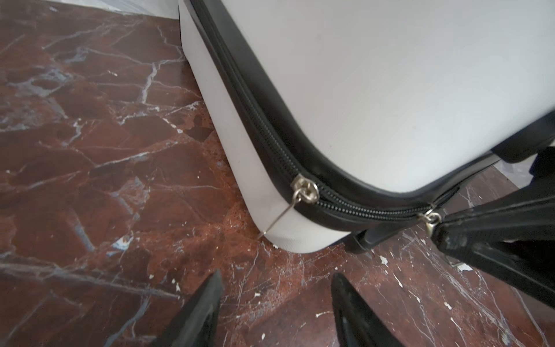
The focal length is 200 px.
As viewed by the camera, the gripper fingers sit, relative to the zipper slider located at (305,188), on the left.
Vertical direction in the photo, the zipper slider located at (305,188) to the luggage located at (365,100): up.
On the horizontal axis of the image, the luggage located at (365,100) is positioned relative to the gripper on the right.
